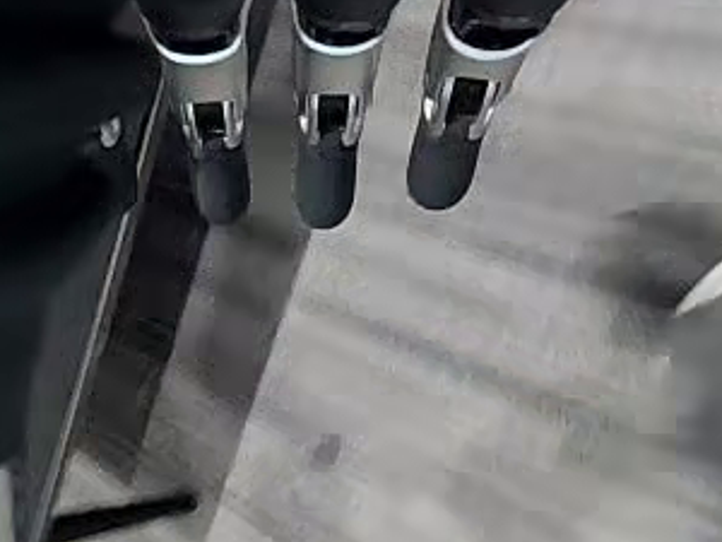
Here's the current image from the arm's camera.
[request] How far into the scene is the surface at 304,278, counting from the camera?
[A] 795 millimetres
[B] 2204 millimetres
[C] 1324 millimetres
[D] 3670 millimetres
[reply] A
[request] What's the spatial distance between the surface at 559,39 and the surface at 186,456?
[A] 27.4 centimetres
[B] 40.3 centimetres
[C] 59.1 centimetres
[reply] C
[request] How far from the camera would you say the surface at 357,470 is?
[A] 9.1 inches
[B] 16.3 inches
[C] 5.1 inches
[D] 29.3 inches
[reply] D
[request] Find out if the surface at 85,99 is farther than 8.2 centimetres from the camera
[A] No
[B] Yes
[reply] A
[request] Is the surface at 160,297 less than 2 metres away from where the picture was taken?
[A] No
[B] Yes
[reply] B
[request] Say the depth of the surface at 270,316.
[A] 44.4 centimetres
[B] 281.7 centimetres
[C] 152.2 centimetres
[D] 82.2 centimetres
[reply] D
